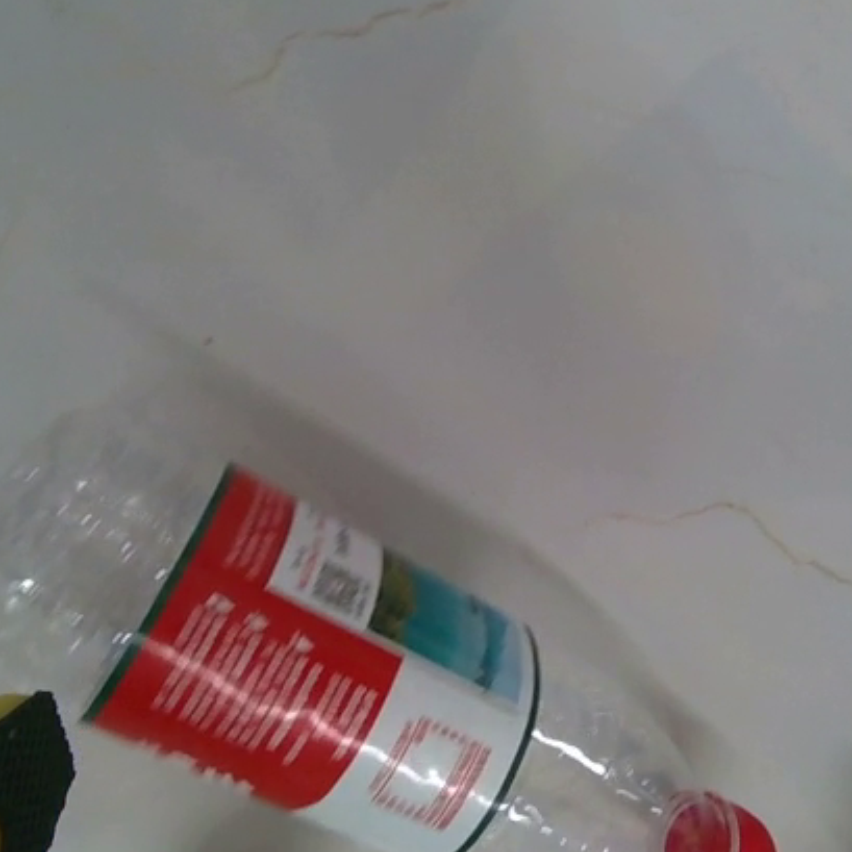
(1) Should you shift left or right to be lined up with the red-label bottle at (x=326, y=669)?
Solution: I'd say left.
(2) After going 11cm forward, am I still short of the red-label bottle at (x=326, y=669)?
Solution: No
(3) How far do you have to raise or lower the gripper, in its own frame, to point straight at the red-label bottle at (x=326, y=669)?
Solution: It's 4.9cm down in the gripper's frame.
